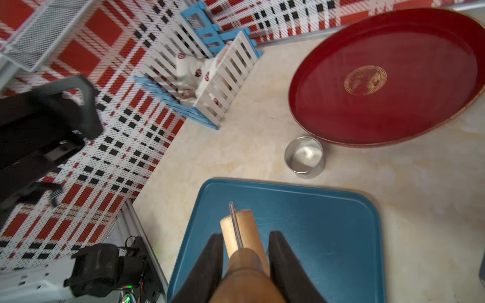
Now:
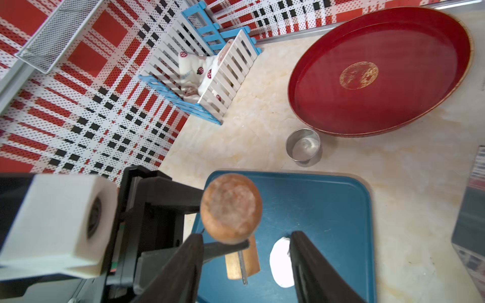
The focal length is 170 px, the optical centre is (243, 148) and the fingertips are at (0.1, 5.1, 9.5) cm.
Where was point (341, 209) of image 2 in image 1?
[346, 229]
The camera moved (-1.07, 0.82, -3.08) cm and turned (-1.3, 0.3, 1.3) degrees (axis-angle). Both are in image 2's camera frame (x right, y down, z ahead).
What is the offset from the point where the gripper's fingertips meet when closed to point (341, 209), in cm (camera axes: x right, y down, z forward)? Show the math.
Match in image 1: (346, 229)
Lens distortion: small
Corrected for the turn = (346, 229) rotated by (1.3, -0.3, -1.3) degrees = (345, 222)
Disparity in y = 222 - 209 = 13 px
Pixels from centre = 222 - 148 = 74 px
Depth = (focal length × move down - pixels from centre × move ahead) / disparity = (170 × 0.82 - 74 × (-3.08)) / 13 = (139.4 - (-227.92)) / 13 = 367.32 / 13 = 28.3 cm
Right of the camera ≈ 16.2 cm
Down from the camera ≈ 9.4 cm
Offset = (right, down, depth) - fingertips = (16.2, 9.4, 28.3) - (0.1, 5.1, 9.5) = (16.1, 4.3, 18.8) cm
Is that point where the fingertips would close? no
